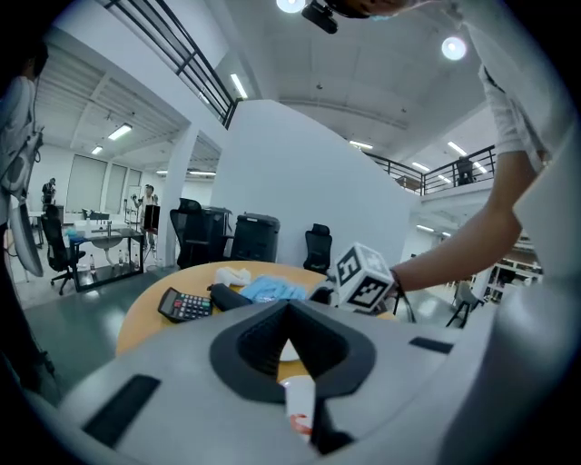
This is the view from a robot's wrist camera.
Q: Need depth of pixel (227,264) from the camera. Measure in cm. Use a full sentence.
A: From the viewpoint of this photo, pixel (227,264) is 74.4cm away.
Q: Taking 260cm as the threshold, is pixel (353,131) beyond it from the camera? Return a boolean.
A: true
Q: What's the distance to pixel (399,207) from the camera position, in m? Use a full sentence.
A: From the viewpoint of this photo, pixel (399,207) is 2.219m away.
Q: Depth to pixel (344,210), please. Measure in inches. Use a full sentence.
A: Measured from the camera, pixel (344,210) is 90.8in away.
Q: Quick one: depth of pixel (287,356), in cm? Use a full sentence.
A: In camera coordinates, pixel (287,356) has a depth of 25.1cm.
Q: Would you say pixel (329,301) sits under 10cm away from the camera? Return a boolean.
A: false
